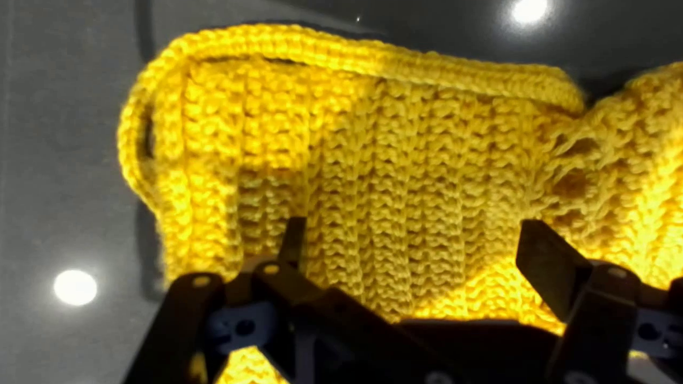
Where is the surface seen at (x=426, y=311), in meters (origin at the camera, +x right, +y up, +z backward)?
(0.039, -0.055, -0.180)

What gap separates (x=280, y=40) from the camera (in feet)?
0.486

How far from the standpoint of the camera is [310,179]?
158mm

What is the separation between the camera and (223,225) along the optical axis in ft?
0.502

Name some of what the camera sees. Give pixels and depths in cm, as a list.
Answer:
- yellow crocheted cloth [396, 187]: 16.5 cm

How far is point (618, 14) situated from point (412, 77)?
0.104 m

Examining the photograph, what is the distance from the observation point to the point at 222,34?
149 mm

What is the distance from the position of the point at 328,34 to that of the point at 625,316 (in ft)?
0.425

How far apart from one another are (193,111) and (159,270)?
0.083 meters

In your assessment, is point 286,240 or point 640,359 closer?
point 286,240

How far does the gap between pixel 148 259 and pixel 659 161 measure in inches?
8.60

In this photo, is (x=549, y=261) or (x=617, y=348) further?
(x=549, y=261)

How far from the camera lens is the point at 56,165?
6.73 inches

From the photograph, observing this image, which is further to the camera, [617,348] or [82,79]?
[82,79]

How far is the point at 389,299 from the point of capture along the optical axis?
0.177 meters

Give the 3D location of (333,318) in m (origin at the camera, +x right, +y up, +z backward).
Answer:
(-0.002, -0.028, -0.088)

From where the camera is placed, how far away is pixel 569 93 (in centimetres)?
15.9

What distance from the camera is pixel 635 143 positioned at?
149 mm
